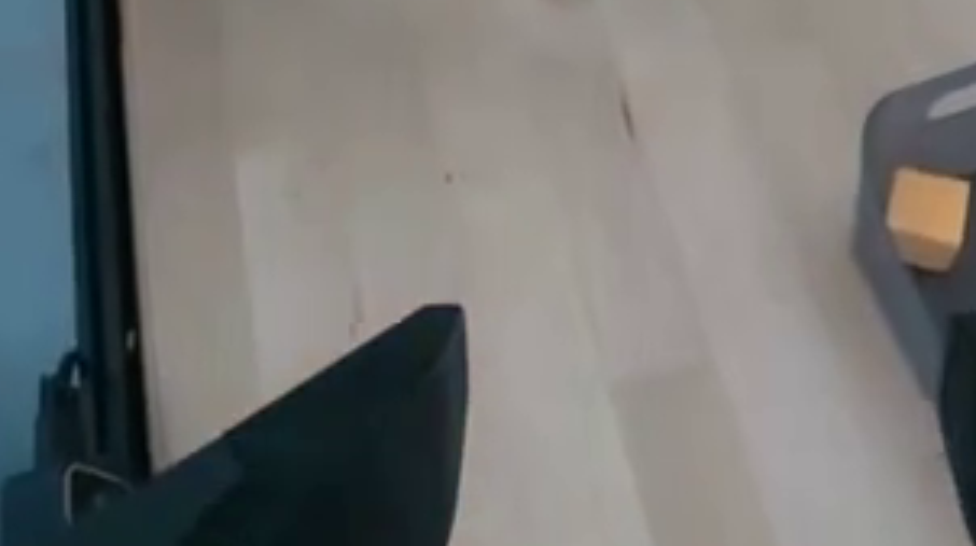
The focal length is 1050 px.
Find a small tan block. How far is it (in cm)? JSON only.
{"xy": [925, 195], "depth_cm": 43.1}
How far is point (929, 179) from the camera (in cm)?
43.4
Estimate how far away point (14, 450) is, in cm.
44.0
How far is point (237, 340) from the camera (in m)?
0.457
